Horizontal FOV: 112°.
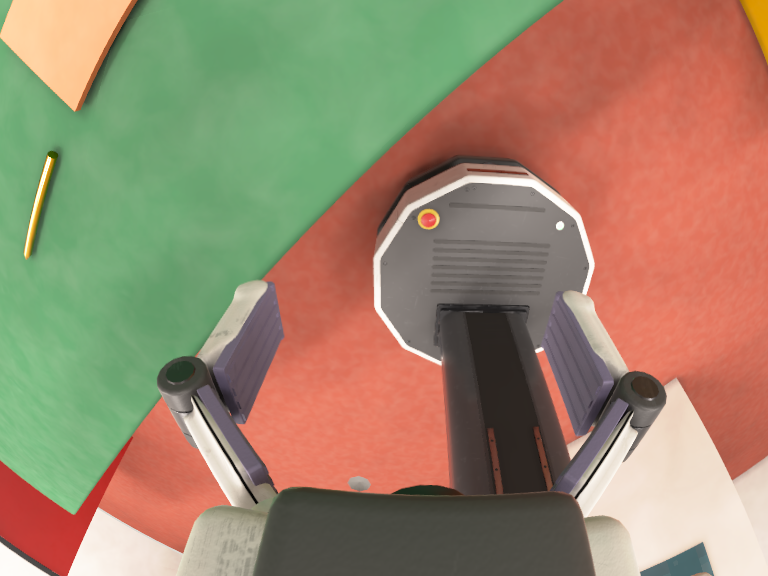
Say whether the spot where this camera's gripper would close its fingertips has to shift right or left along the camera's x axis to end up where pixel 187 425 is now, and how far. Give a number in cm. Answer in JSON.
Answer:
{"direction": "left", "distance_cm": 6.1}

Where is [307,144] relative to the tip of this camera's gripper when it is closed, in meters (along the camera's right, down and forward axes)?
(-0.056, -0.094, 0.083)

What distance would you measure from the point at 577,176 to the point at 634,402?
1.104 metres

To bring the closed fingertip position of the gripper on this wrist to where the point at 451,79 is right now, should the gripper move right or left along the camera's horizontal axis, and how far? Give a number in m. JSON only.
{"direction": "right", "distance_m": 0.027}

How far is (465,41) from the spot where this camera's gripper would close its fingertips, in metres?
0.154

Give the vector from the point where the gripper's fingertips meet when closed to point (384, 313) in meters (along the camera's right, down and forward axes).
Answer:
(-0.010, 0.055, 0.849)

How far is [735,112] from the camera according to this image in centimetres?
81.0

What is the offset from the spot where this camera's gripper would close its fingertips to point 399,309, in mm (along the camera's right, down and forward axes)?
(28, 45, 840)

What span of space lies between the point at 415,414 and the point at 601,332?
61.48 inches

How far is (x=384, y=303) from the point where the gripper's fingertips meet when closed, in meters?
0.833

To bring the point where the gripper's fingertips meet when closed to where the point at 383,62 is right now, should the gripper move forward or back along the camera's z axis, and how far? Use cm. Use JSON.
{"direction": "forward", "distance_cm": 5.5}

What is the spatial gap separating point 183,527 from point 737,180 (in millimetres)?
4346

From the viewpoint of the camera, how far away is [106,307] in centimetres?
29.9

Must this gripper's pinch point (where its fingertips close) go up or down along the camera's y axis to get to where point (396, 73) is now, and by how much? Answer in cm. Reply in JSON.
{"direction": "up", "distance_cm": 12.7}

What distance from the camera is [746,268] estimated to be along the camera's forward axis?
110.2cm

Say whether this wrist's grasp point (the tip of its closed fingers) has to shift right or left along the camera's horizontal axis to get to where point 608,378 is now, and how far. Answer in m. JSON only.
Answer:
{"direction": "right", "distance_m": 0.049}

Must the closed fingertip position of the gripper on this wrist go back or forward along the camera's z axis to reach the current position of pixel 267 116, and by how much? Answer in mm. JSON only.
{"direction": "forward", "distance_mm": 74}

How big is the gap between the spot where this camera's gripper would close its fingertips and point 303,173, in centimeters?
13.6

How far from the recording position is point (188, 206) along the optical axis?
24.3 cm

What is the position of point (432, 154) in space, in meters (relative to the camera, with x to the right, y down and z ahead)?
(0.130, -0.359, 1.008)
